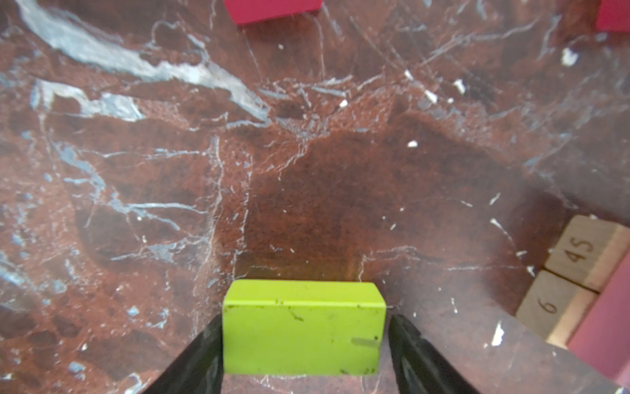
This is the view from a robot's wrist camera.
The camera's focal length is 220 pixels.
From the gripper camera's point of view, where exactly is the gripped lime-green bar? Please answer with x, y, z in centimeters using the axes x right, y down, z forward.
[-0.3, 4.5, 8.2]
